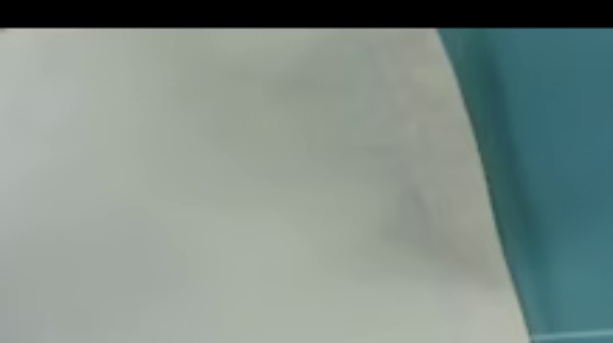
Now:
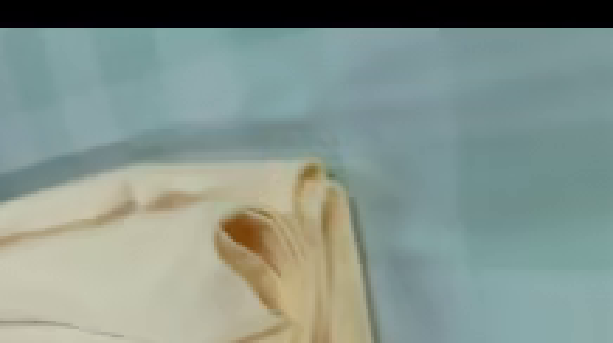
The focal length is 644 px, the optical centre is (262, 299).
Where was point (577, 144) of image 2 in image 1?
out of view
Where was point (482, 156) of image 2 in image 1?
out of view
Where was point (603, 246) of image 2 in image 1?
out of view
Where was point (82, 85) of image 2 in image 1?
out of view
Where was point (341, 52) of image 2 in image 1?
out of view
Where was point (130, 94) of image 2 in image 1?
out of view
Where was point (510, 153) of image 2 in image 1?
out of view
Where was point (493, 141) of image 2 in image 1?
out of view
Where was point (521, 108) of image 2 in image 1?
out of view
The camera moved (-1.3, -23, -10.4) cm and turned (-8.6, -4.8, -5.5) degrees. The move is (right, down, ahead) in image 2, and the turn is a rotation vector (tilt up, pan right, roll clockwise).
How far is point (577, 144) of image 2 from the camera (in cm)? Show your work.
In image 1: out of view, so can't triangulate
Estimated depth ≈ 16.8 cm
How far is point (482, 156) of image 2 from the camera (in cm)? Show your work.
In image 1: out of view, so can't triangulate
Estimated depth ≈ 18.7 cm
